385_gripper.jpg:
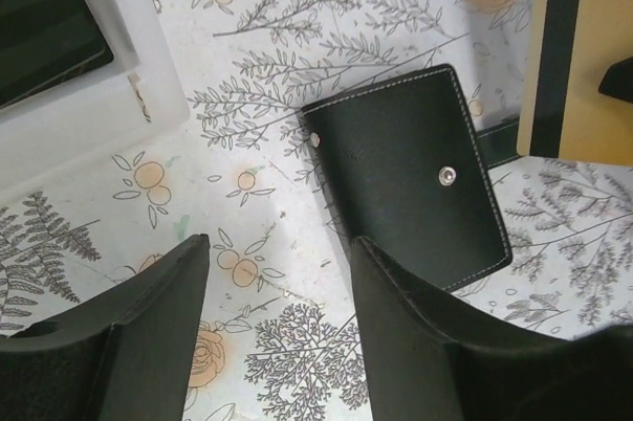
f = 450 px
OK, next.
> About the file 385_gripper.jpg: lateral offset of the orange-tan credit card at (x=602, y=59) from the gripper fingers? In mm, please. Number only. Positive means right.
137
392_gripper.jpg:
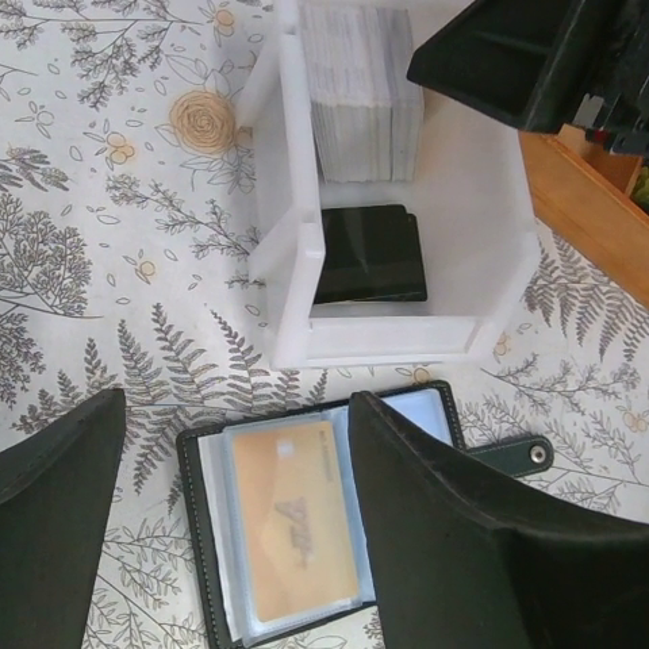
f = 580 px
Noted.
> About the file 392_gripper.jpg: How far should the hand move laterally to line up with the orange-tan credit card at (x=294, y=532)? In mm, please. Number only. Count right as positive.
25
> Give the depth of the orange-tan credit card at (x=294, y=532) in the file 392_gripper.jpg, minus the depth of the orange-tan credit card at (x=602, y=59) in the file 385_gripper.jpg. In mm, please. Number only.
83
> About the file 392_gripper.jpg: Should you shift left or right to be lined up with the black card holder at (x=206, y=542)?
left
